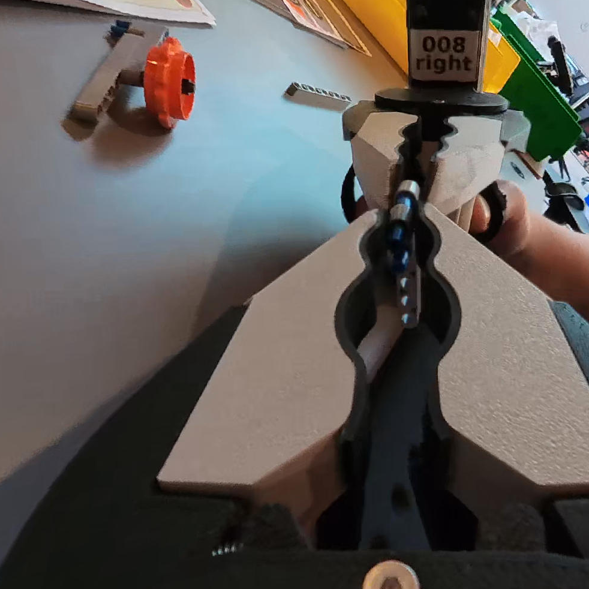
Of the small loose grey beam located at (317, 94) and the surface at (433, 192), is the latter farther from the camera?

no

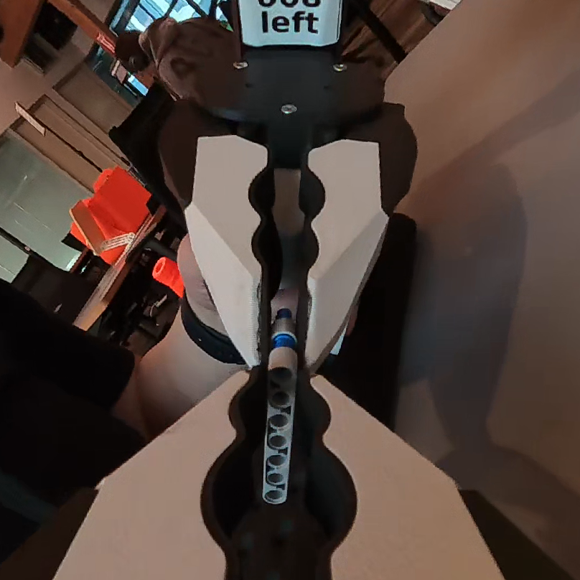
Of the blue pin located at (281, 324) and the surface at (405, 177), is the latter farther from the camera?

yes

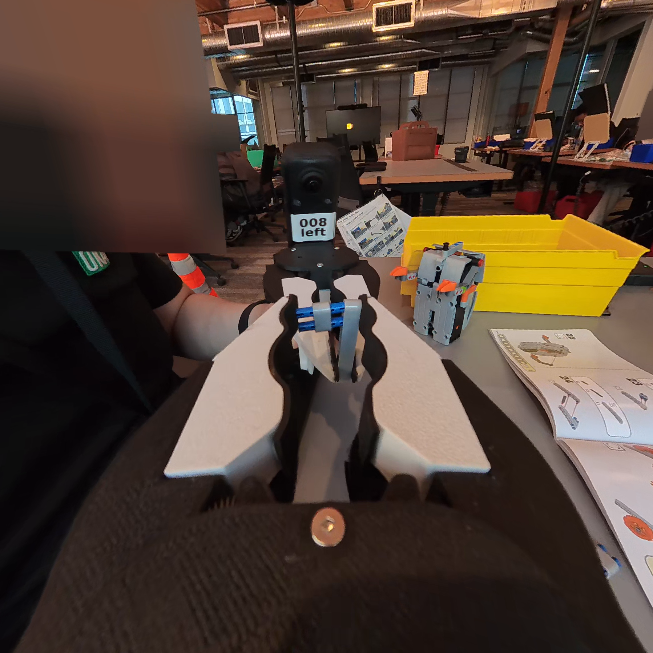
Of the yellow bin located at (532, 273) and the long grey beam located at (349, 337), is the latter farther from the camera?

no

